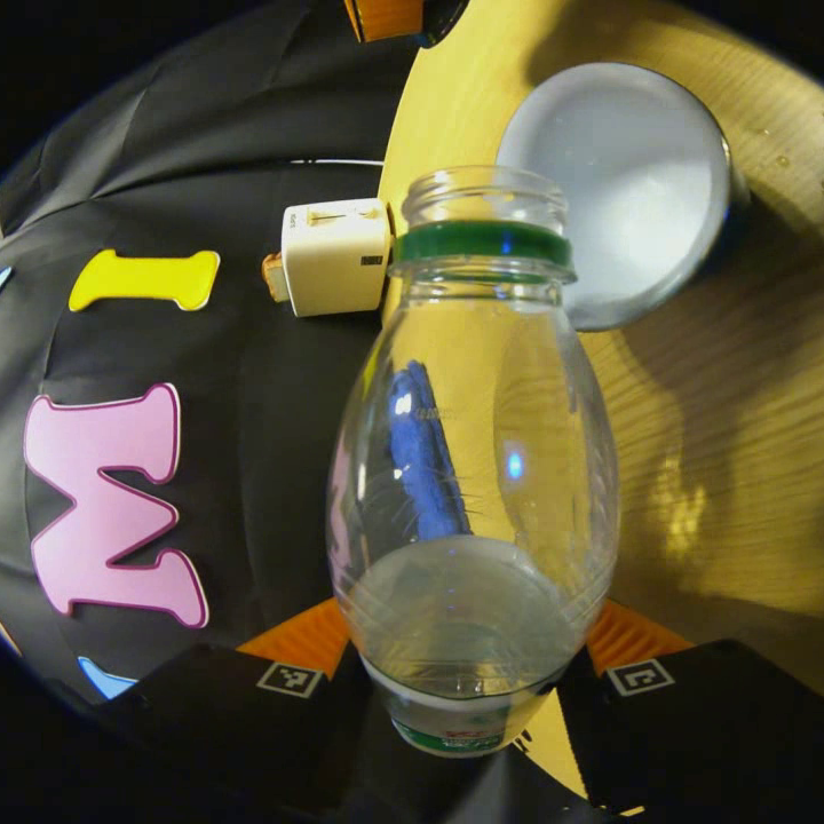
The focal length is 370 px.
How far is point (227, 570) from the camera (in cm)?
34.7
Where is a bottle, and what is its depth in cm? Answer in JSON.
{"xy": [472, 484], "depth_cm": 6.6}
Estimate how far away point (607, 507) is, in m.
0.074
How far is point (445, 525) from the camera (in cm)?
6.6
